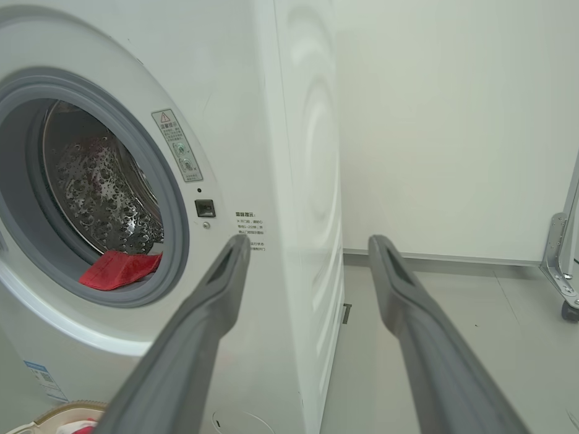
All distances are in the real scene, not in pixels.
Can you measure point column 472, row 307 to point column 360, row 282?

30.6 cm

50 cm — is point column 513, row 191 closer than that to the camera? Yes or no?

No

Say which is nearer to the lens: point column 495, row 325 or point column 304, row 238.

Point column 304, row 238

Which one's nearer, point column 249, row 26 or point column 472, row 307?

Point column 249, row 26

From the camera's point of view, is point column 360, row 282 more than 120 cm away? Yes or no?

No

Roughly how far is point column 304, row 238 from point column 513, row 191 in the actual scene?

68.9 cm

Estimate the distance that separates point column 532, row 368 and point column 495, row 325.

13.3 cm

